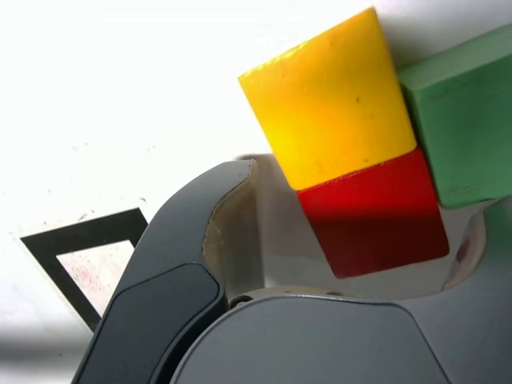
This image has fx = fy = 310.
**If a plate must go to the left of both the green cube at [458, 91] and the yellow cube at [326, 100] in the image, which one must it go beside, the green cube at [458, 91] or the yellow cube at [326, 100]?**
the yellow cube

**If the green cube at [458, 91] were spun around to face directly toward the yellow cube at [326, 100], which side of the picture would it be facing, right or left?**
left

